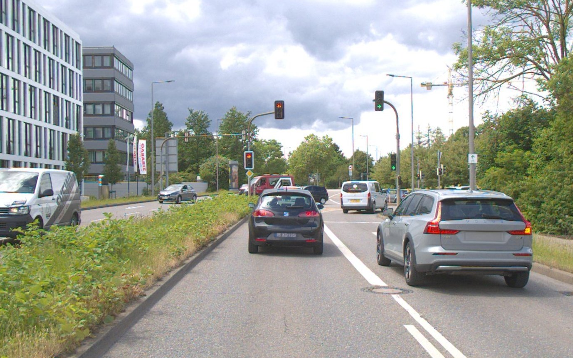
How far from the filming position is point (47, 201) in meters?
17.6

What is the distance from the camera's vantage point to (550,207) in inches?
1054

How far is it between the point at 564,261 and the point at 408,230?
3102mm

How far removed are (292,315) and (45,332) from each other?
10.7ft

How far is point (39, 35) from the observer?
217 feet

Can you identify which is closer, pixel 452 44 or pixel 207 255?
pixel 207 255

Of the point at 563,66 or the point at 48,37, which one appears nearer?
the point at 563,66

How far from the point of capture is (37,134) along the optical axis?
65701 millimetres

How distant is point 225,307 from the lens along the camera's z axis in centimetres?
845

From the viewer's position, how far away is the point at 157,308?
27.6 ft

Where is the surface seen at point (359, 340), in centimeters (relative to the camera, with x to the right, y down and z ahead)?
(75, 156, 680)

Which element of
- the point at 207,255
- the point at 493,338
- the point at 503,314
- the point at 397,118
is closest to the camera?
the point at 493,338

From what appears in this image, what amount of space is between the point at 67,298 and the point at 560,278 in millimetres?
8581

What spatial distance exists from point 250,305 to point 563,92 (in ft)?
77.9

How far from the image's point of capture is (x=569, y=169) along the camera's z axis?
2689cm

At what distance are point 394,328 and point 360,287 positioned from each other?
2.85 metres

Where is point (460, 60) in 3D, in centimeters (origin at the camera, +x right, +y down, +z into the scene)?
(707, -457, 2724)

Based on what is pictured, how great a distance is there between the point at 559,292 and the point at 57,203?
1327 cm

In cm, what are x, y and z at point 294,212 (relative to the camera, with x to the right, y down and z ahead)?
(17, 70, 1466)

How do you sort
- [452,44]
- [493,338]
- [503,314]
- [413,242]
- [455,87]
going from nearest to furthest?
[493,338] → [503,314] → [413,242] → [452,44] → [455,87]

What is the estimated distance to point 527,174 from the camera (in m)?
30.9

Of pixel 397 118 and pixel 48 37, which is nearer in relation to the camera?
pixel 397 118

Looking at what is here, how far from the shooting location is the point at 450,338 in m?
6.91
